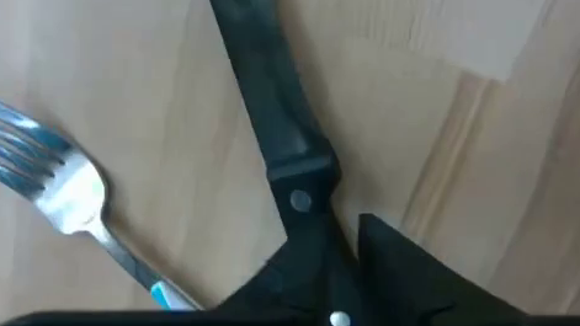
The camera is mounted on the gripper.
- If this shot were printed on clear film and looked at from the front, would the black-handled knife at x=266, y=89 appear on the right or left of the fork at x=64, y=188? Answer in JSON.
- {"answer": "right"}
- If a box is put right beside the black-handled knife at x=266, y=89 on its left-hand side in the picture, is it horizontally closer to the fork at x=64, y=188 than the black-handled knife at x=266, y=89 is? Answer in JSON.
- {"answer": "yes"}
